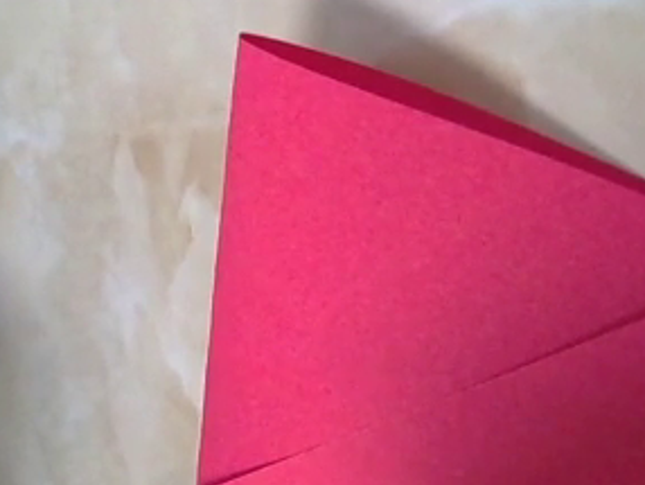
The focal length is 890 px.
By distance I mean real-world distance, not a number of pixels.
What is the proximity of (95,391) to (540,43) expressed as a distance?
0.109 metres

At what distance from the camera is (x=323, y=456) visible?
96mm

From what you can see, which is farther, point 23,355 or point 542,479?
point 23,355

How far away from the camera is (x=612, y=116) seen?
0.227 feet

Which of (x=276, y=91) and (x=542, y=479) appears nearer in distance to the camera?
(x=542, y=479)

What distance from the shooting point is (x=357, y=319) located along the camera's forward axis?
3.54 inches

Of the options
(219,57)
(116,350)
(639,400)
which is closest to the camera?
(639,400)

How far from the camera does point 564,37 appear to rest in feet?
0.237

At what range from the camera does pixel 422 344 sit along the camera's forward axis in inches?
3.27

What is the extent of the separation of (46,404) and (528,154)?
0.438 ft

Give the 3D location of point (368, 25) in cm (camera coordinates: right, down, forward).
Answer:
(0.5, -2.2, 9.2)

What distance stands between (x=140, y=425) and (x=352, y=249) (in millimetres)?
68

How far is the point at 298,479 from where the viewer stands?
0.327 feet

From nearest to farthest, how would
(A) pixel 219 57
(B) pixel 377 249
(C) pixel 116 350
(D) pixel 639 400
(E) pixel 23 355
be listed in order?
(D) pixel 639 400
(B) pixel 377 249
(A) pixel 219 57
(C) pixel 116 350
(E) pixel 23 355

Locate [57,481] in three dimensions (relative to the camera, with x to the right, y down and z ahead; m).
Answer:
(-0.053, 0.048, 0.176)

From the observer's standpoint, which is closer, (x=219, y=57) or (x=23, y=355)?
(x=219, y=57)

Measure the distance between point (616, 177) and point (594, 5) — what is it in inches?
0.54

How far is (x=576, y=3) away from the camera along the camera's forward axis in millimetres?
71

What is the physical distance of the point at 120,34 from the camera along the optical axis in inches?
5.37

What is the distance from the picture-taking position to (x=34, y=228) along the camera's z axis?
0.173 meters

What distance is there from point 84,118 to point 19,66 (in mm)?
31

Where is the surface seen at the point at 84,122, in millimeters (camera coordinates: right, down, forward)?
(-39, -19, 150)

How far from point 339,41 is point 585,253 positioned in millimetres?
39
